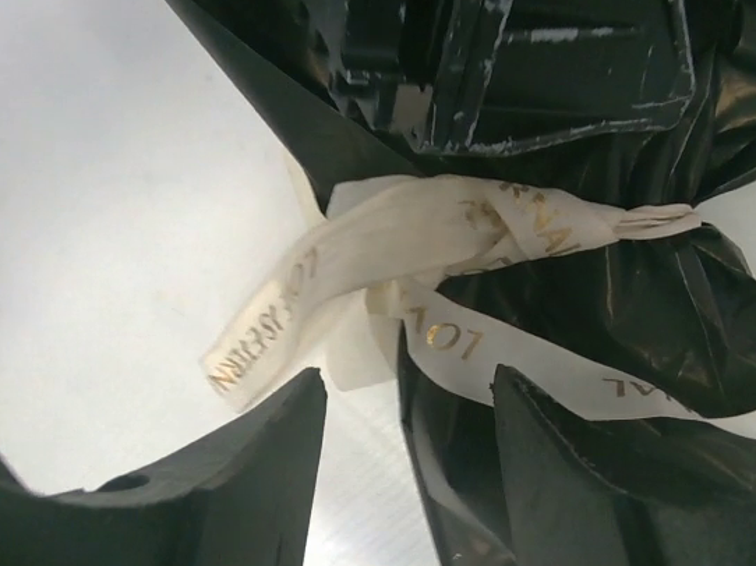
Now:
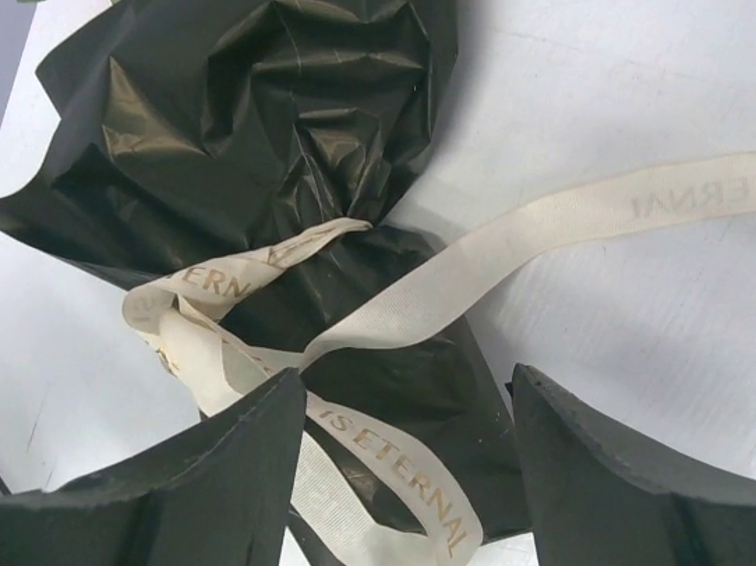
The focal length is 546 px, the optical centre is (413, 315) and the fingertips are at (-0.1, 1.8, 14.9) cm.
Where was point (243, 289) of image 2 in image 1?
[568, 247]
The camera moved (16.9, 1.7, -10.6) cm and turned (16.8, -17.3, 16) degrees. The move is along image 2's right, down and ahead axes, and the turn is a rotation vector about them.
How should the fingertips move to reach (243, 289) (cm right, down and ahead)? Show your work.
In image 1: (568, 247)
Lens distortion: small
With the camera's turn undone = (568, 247) rotated by (-16.8, 17.3, -16) degrees = (761, 338)
Disparity in x = 761 - 243 = 518 px
Pixels from centre = 761 - 413 = 348 px
Depth = (focal length · move right - pixels from centre · move ahead) / disparity = (546 · 16.9 - 348 · (-10.6)) / 518 = (9227.4 - (-3688.8)) / 518 = 12916.2 / 518 = 24.9 cm
Right of the camera = (x - centre x) · depth / focal length = (243 - 413) · 24.9 / 546 = -7.8 cm
Down from the camera = (y - centre y) · depth / focal length = (289 - 315) · 24.9 / 546 = -1.2 cm
From the fingertips = (right, down, depth) - fingertips = (-7.8, -1.2, 24.9) - (-0.1, 1.8, 14.9) = (-7.7, -3.0, 10.0) cm
Is that point where the fingertips would close? no
